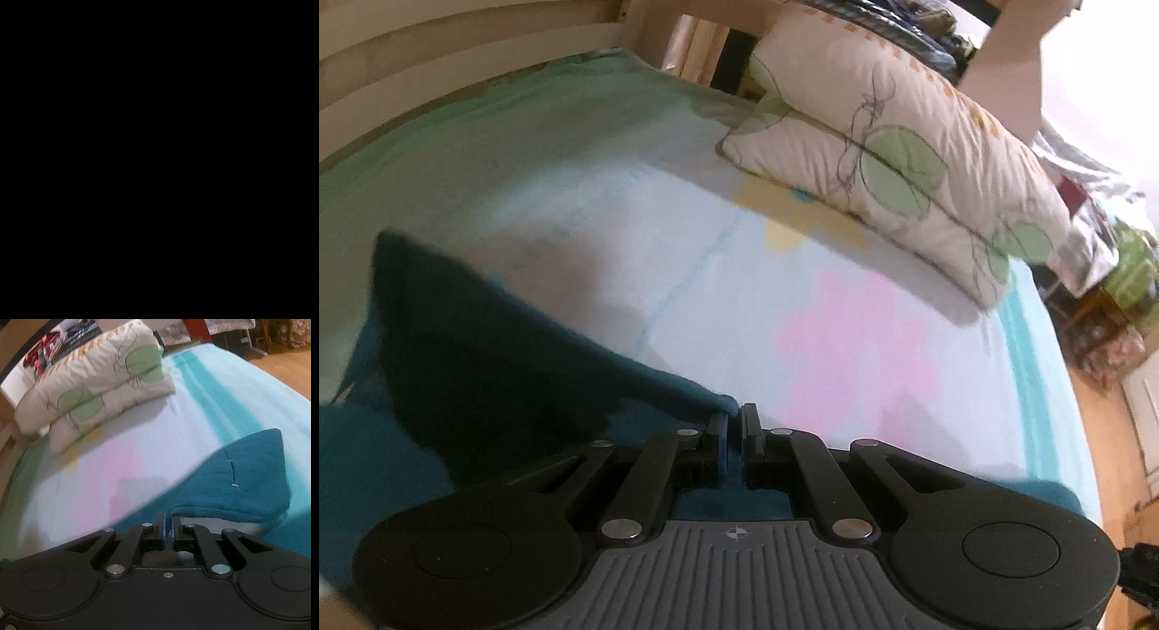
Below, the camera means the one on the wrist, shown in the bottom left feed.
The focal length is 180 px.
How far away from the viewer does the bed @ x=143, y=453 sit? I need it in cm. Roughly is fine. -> 44
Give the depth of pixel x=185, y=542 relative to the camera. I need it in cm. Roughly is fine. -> 9
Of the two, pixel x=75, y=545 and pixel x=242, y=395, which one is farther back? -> pixel x=242, y=395
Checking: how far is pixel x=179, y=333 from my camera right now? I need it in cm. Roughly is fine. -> 86
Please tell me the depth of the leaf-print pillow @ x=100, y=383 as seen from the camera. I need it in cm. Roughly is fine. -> 50
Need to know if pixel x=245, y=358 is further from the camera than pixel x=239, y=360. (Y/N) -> Y.
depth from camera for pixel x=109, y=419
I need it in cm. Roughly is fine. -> 62
